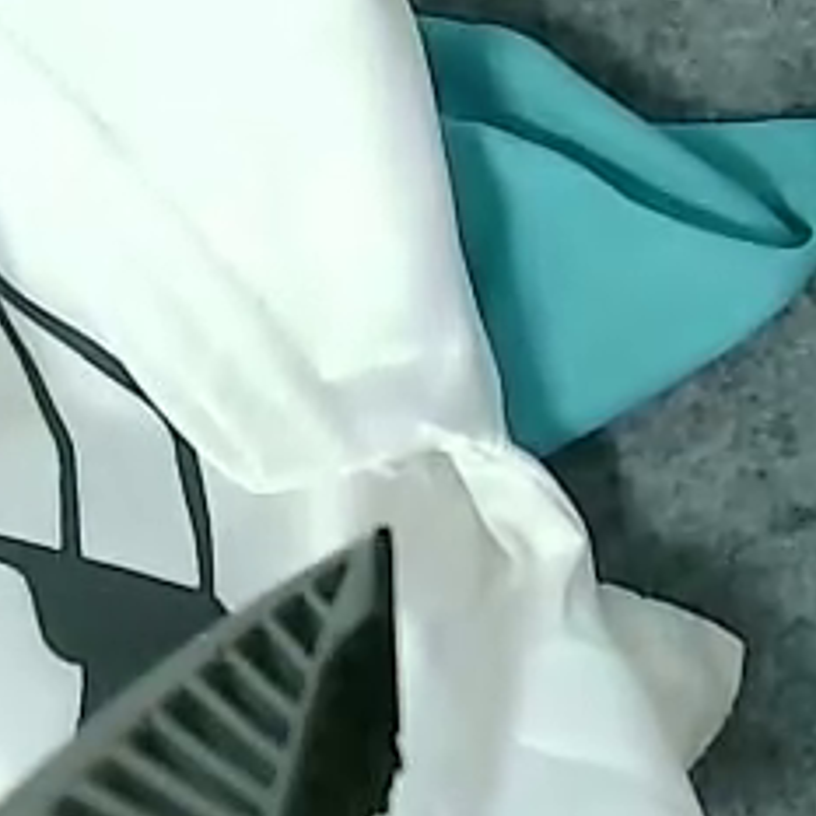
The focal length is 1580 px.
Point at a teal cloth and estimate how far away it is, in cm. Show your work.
Position in the image: (635, 246)
Edges: (560, 448), (651, 124)
Size in pixels = √((651 - 560)² + (448 - 124)²) = 337 px
Actual size ≈ 5.8 cm
Depth = focal length · actual size / size in pixels = 1580 · 5.8 / 337 = 27.2 cm
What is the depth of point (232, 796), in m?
0.096
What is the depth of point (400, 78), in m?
0.252
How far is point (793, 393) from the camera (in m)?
0.276
